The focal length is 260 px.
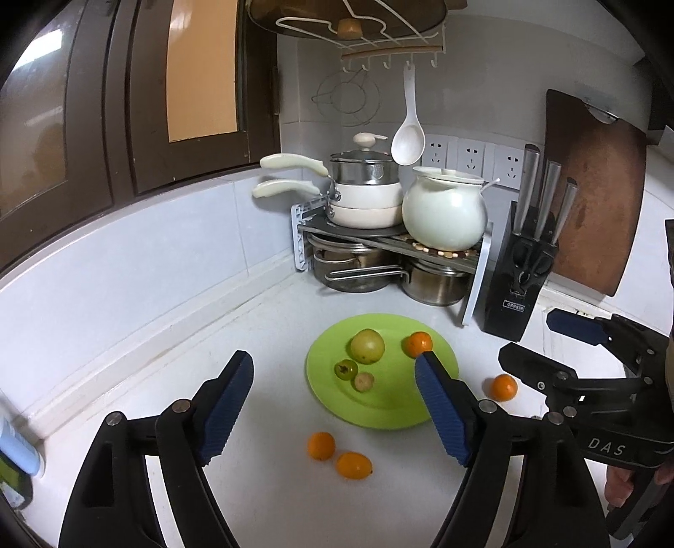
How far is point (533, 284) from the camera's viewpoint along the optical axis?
1.112 feet

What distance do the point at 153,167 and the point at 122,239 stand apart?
146mm

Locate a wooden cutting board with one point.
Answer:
[592, 194]

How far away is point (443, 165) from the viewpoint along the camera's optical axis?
19.60 inches

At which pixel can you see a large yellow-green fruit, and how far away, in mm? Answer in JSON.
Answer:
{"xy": [367, 346], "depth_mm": 350}

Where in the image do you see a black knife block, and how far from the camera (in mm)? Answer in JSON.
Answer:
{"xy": [520, 286], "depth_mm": 350}

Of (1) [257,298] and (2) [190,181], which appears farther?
(1) [257,298]

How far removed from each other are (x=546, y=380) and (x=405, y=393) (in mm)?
247

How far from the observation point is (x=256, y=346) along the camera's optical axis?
412 mm

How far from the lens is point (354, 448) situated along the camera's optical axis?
0.260m

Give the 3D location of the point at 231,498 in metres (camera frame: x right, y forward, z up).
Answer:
(-0.113, 0.196, -0.232)

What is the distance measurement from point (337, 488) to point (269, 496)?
0.244ft

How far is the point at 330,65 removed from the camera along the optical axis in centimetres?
41.9

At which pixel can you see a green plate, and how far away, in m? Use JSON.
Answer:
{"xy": [391, 411], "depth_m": 0.290}

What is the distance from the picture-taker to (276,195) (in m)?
0.518

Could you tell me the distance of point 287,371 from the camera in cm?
36.8

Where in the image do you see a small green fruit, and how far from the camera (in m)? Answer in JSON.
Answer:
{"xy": [345, 369], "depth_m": 0.338}

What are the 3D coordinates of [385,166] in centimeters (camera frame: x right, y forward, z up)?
(9.9, 45.2, 22.9)

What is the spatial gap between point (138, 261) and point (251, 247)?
23.8 cm

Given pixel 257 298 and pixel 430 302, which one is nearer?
pixel 430 302

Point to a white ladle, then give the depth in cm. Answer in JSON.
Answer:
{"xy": [407, 138], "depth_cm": 42.7}

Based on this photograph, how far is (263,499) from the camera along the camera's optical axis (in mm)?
201

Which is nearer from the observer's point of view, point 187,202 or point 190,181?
point 187,202
